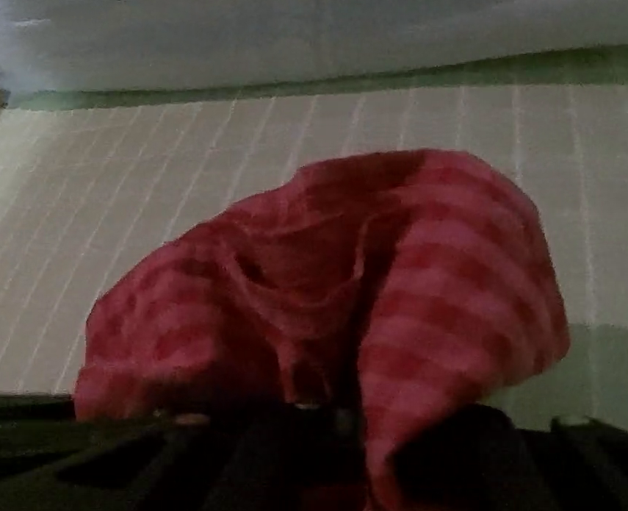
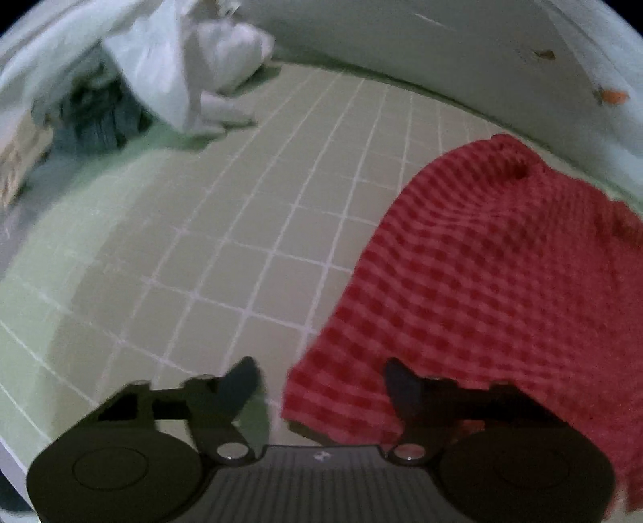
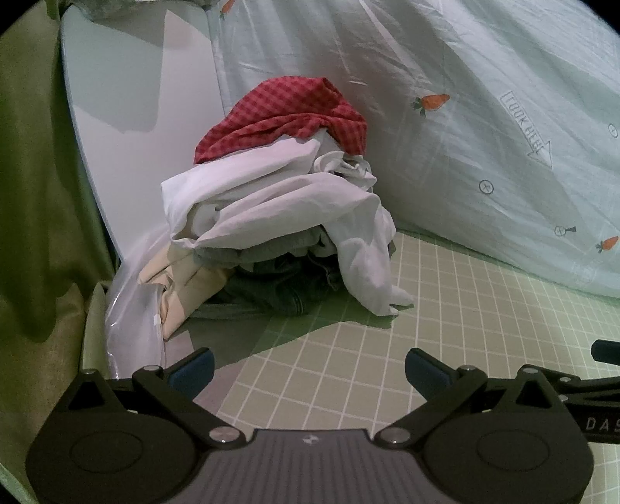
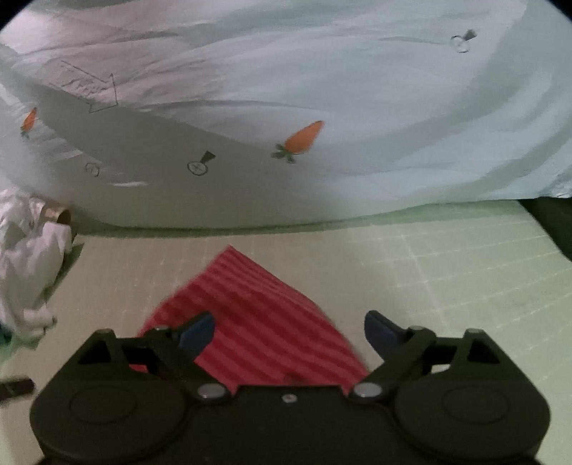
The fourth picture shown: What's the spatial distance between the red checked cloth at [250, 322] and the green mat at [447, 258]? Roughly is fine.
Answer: 11 in
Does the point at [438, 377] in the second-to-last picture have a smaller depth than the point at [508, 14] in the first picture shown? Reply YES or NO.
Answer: YES
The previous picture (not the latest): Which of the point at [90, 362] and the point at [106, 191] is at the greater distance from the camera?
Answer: the point at [106, 191]
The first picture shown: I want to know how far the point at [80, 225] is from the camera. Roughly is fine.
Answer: 17 in
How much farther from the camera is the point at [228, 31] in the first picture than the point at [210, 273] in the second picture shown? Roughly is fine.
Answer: 8 in
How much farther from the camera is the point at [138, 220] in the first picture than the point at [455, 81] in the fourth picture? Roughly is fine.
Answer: 6 in
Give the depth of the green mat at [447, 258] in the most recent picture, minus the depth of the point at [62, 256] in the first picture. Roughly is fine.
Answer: -3 in
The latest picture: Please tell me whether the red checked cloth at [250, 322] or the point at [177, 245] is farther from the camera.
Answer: the point at [177, 245]
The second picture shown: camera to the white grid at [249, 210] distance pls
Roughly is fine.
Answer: 9 in
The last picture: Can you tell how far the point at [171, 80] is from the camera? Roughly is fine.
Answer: 10 in
